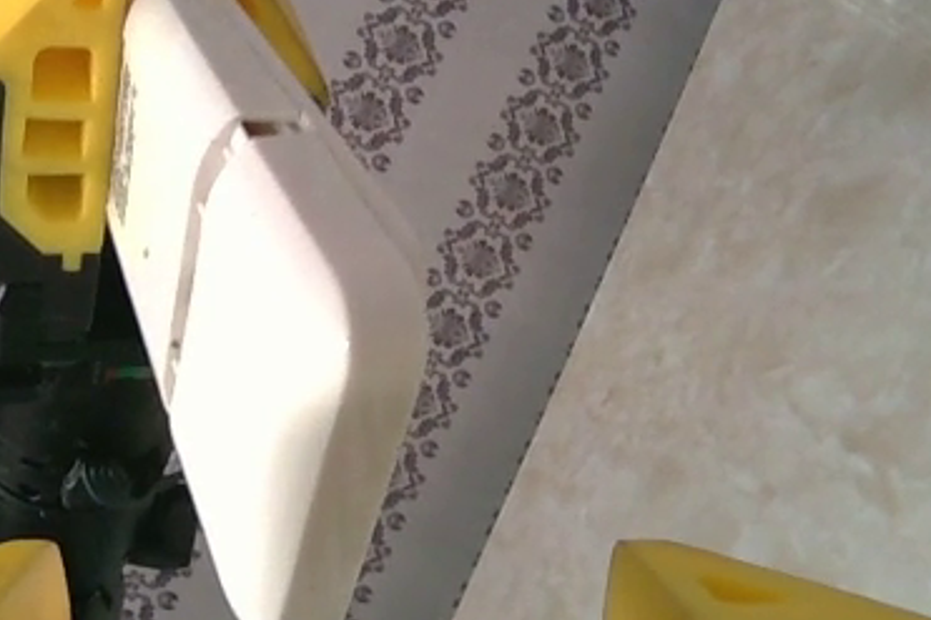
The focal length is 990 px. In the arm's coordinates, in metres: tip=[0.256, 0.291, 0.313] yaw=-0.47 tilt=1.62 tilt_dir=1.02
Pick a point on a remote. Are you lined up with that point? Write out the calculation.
Remote: at (257, 332)
Spot straight below the gripper: below the image
Gap right in the image ≈ 0.009 m
Gap up in the image ≈ 0.024 m
Image right, in the arm's axes = (cos(yaw), sin(yaw)) = (cos(-0.47), sin(-0.47)) = (0.892, -0.453)
Image up, in the arm's axes = (-sin(yaw), cos(yaw)) = (0.453, 0.892)
Move = gap right × image right + gap up × image up = 0.009 × (0.892, -0.453) + 0.024 × (0.453, 0.892) = (0.019, 0.017) m
Target = tip + move = (0.256, 0.291) + (0.019, 0.017) = (0.275, 0.308) m
Distance to move = √(0.019² + 0.017²) = 0.025 m
Lined up (within 0.02 m)? 0.025 ≥ 0.02, so no
